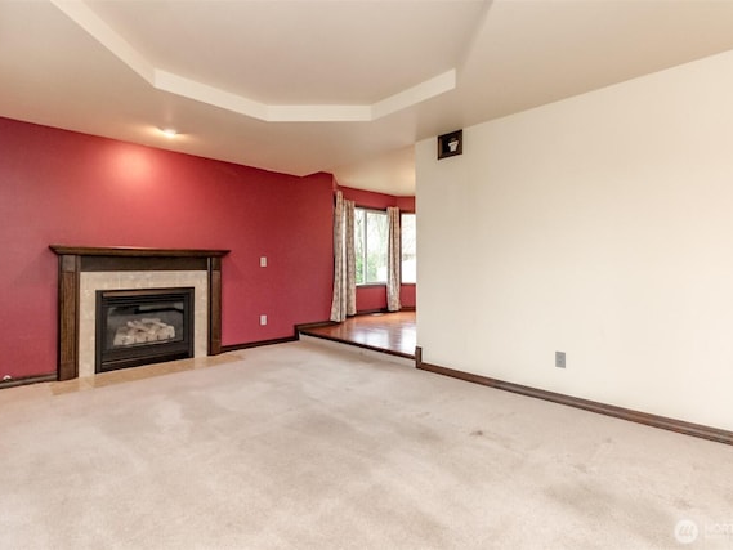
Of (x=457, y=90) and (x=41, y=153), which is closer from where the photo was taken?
(x=457, y=90)

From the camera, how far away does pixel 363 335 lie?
16.6 feet

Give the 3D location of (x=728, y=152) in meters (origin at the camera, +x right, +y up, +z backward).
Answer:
(2.21, 0.74, -2.23)

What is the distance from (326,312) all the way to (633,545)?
491cm

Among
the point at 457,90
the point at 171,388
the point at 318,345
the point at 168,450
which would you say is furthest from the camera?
the point at 318,345

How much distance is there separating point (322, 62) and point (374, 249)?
4.85 m

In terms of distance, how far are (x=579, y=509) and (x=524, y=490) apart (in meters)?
0.23

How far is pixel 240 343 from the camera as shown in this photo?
4.96 metres

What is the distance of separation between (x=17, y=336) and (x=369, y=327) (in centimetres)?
385

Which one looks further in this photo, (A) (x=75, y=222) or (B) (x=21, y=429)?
(A) (x=75, y=222)

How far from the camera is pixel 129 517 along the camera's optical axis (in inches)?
64.6

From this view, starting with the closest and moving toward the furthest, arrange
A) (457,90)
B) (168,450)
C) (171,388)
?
(168,450) → (457,90) → (171,388)

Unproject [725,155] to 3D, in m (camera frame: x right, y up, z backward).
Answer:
(2.20, 0.73, -2.24)

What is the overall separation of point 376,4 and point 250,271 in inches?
145

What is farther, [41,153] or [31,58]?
[41,153]

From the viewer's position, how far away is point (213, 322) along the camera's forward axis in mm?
4650

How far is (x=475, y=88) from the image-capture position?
276cm

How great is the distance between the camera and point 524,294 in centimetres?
317

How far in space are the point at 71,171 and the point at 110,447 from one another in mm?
2847

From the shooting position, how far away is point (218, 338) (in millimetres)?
4687

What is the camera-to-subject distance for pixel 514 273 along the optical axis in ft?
10.6

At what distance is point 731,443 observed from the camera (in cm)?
218

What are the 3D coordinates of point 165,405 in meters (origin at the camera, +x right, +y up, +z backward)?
(-1.54, -1.00, -2.97)
